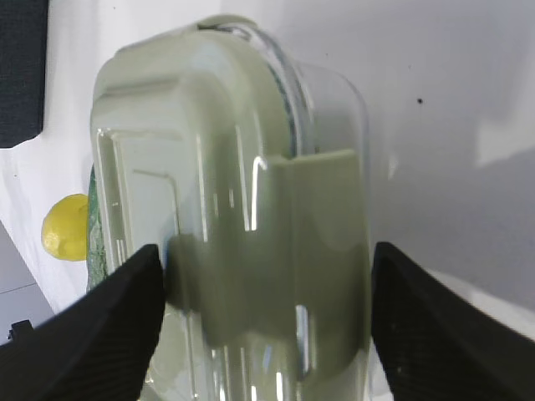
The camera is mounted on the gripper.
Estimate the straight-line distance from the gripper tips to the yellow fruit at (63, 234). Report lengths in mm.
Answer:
I'd put it at 260 millimeters.
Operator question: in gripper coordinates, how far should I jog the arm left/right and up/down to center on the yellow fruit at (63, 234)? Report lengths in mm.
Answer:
It's 155 millimeters left and 96 millimeters down in the gripper's frame.
